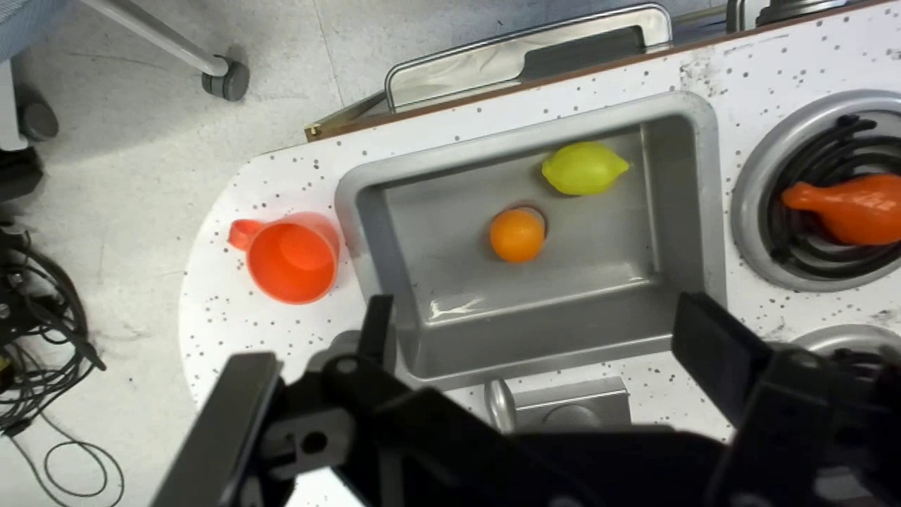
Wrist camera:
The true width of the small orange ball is 39 mm.
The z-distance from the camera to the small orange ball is 378 mm.
